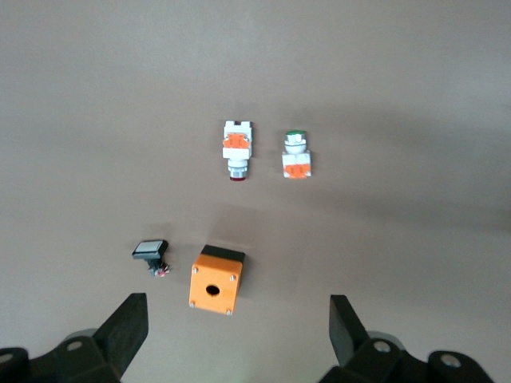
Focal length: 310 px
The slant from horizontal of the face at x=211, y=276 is 1 deg.
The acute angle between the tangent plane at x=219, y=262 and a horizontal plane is 88 deg.
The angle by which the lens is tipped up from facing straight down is 21 deg.
